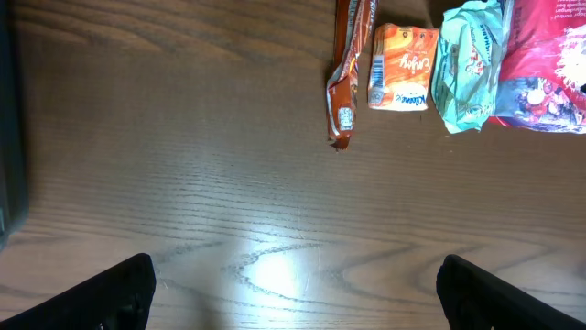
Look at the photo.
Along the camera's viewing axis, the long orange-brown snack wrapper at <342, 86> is 25.5 cm out.
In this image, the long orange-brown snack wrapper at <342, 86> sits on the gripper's right.
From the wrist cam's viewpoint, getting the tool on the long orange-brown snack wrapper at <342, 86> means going up.
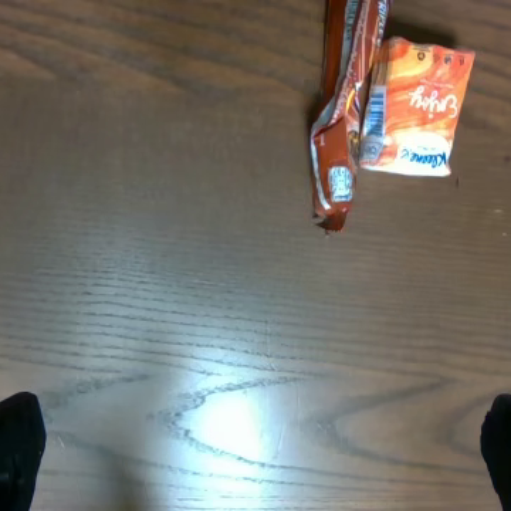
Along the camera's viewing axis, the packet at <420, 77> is 25.7 cm out.
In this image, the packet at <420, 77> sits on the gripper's right.
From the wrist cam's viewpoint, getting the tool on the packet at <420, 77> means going up.
